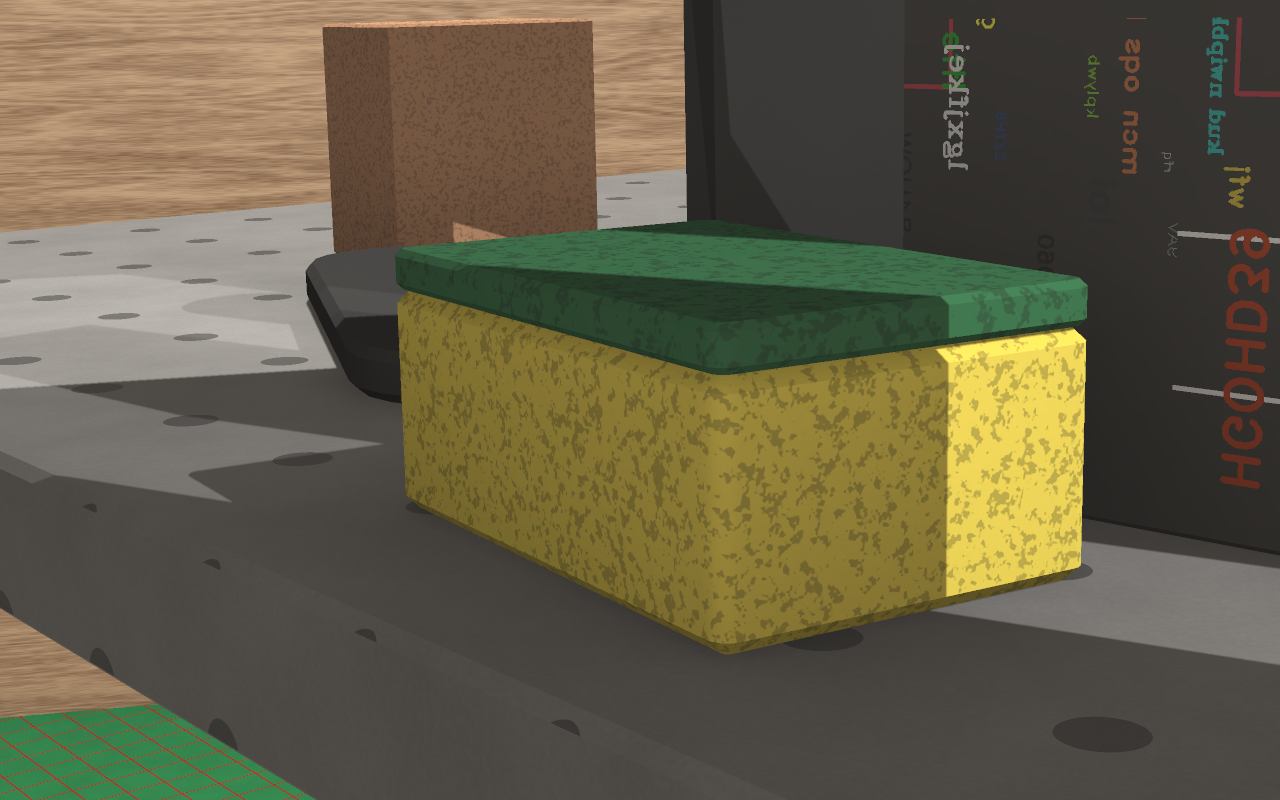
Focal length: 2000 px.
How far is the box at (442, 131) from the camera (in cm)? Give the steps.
Real span ≈ 7.8 cm
Endpoints: (328, 138), (594, 124)
Span in the image = √((594 - 328)² + (138 - 124)²) = 266 px
Depth = focal length · real span / span in the image = 2000 · 7.8 / 266 = 58.6 cm
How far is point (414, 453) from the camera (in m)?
0.296
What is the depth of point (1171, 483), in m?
0.275
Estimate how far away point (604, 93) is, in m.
2.823
